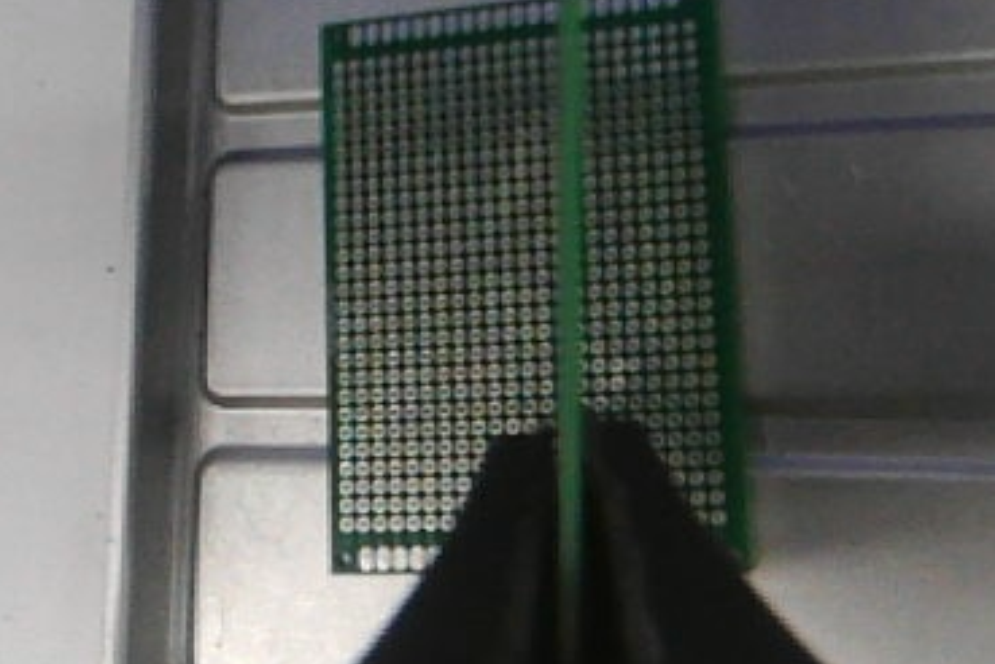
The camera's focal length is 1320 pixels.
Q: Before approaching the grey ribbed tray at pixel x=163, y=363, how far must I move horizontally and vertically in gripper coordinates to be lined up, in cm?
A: Left: 6 centimeters / down: 3 centimeters
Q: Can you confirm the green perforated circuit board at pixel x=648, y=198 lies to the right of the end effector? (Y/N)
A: Y
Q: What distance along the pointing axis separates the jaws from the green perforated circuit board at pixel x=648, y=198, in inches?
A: Around 3 inches
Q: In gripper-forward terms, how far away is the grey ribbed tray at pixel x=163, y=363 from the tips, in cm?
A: Around 8 centimeters
